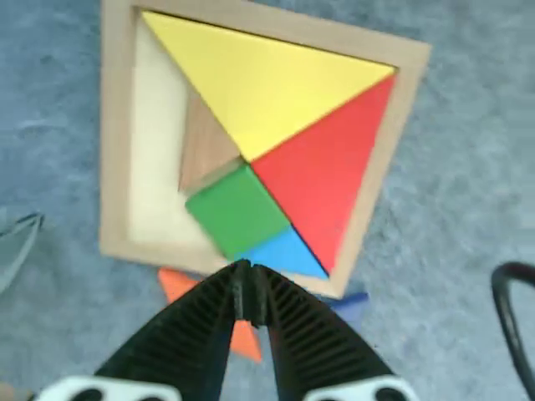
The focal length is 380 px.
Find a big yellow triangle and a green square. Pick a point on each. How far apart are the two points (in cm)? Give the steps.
Big yellow triangle: at (258, 84), depth ≈ 14.6 cm
Green square: at (237, 210), depth ≈ 16.8 cm
Offset across the image ≈ 5.0 cm
Depth offset = 16.8 - 14.6 = 2.2 cm
Total distance = sqrt(offset across the image^2 + depth offset^2) = sqrt(5.0^2 + 2.2^2) = 5.5 cm
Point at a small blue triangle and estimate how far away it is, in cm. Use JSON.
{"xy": [284, 250], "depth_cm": 17.7}
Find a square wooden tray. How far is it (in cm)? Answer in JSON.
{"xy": [406, 109], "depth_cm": 14.9}
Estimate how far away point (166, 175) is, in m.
0.169
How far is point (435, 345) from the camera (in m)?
0.210
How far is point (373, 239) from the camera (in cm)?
18.4
